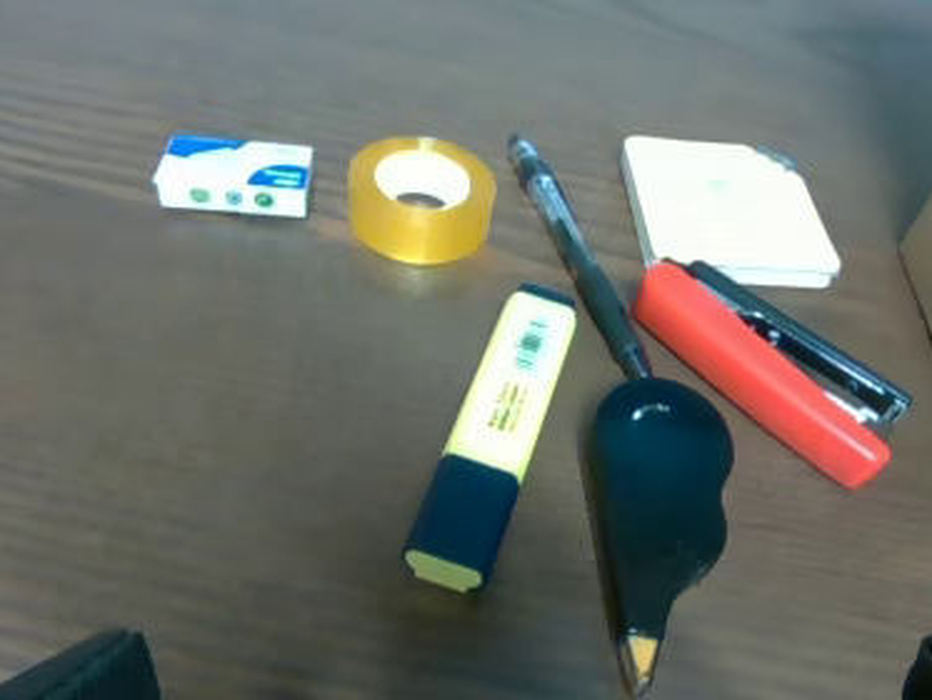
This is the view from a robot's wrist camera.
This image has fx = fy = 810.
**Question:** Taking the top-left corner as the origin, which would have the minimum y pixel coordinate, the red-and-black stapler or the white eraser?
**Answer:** the white eraser

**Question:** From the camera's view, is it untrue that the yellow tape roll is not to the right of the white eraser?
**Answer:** yes

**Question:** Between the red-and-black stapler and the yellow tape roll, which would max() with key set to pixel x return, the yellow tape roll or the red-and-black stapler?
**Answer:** the red-and-black stapler

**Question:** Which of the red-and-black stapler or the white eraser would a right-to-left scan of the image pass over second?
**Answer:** the white eraser

